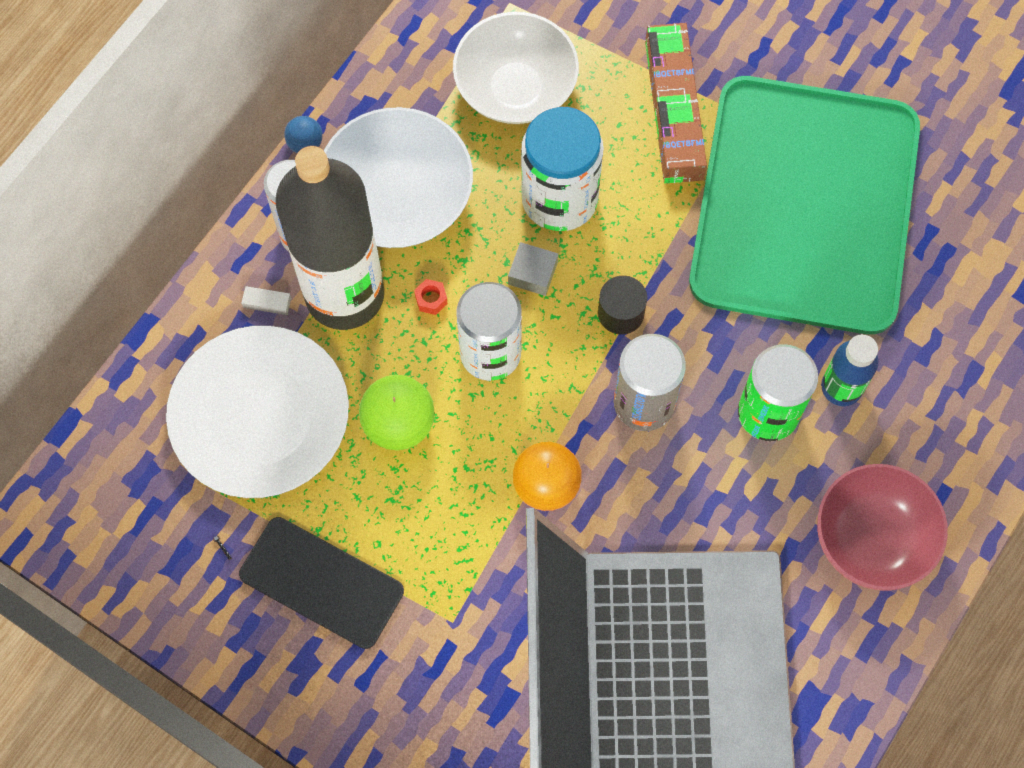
**Question:** Say how far the box seen at <675, 103> is from the jar seen at <561, 168>.
**Answer:** 0.21 m

**Question:** Measure the straight-line distance from the bottle seen at <331, 239> to pixel <885, 4>.
**Answer:** 0.77 m

**Question:** Can you tell how far the bottle seen at <331, 239> is from the camera?
**Answer:** 1.59 m

**Question:** Can you tell how far the box seen at <675, 103> is from the camera?
**Answer:** 1.86 m

**Question:** Along the viewing direction, how far away is the jar seen at <561, 168>?
**Answer:** 1.72 m

**Question:** Does pixel <183, 166> sit beyond the 4 m mark from the camera?
**Answer:** no

**Question:** Taking 0.9 m as the threshold, is pixel <693, 265> beyond it from the camera?
**Answer:** yes

